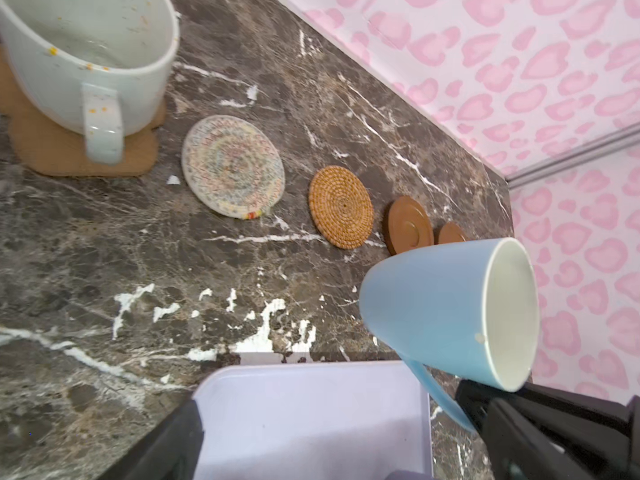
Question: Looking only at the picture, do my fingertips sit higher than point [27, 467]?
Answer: yes

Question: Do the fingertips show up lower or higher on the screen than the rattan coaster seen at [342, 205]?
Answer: lower

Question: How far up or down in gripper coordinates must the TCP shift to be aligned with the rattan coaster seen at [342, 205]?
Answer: down: 4.7 cm

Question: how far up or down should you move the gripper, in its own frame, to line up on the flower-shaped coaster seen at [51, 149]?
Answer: up: 4.7 cm

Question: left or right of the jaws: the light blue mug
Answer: right

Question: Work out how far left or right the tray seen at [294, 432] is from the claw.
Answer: left: 4.3 cm

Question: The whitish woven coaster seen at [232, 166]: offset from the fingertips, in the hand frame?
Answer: left: 10.7 cm, up: 1.6 cm, forward: 25.1 cm

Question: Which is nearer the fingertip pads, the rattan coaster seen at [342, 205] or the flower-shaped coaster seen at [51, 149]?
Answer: the flower-shaped coaster

